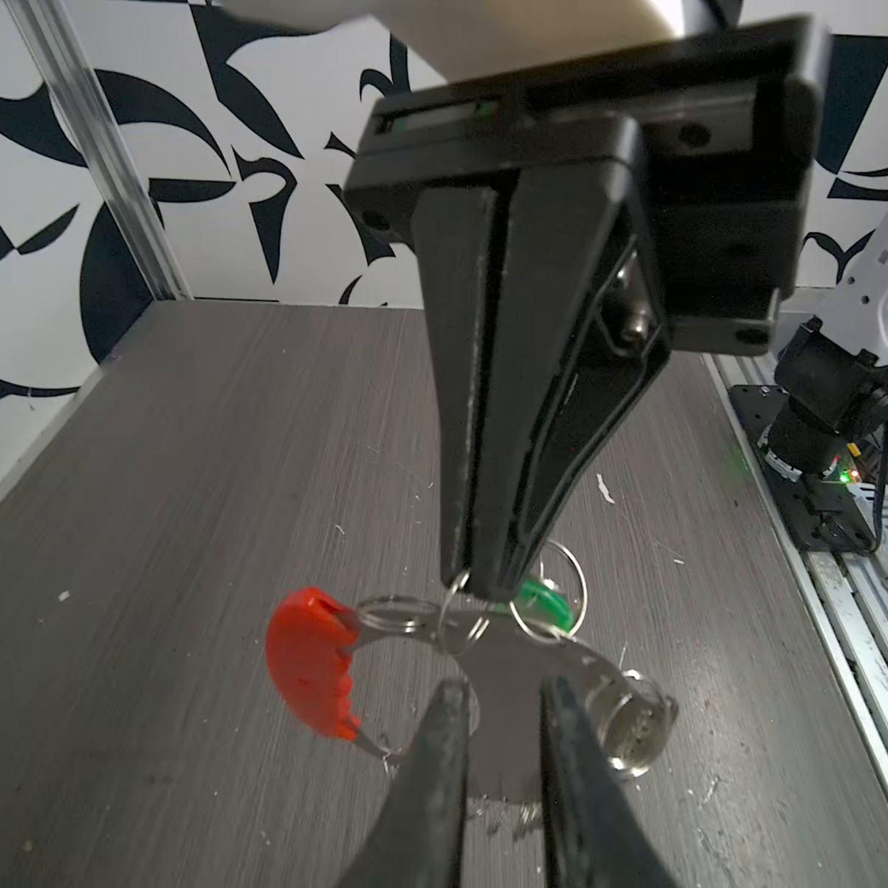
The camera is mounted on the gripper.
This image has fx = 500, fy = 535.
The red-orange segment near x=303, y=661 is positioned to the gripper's left.
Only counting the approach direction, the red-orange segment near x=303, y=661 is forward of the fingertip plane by 4.6 centimetres.
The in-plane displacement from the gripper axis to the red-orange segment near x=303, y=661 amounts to 6.0 centimetres to the left and 4.3 centimetres down.
